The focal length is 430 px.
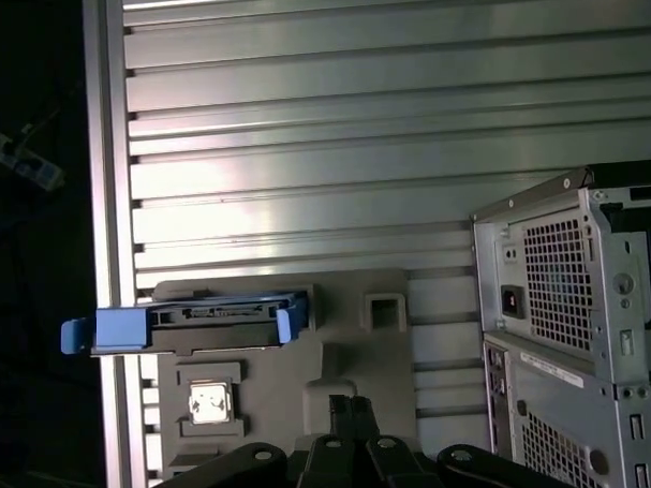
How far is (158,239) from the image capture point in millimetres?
374

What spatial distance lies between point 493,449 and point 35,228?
1.314m

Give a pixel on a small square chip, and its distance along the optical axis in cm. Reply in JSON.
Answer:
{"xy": [209, 403], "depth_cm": 34.5}

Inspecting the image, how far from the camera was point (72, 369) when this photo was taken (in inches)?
46.57

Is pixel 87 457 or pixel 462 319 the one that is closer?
pixel 462 319

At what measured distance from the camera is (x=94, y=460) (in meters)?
1.176

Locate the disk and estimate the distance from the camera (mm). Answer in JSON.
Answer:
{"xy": [196, 319], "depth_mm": 215}

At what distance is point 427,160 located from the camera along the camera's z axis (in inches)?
14.73

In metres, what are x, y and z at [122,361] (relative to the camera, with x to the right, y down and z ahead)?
(-0.180, 0.105, 0.370)

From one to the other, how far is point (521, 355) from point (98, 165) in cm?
37.7

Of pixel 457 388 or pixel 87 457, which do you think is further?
pixel 87 457

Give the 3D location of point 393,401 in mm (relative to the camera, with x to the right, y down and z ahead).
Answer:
(57, 134, 357)

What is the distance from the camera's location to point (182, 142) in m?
0.379

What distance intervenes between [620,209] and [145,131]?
1.184ft

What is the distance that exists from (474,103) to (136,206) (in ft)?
1.031

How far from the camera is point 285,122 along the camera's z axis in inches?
14.91

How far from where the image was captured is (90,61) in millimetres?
381

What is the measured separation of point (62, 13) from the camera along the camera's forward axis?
1.244 meters
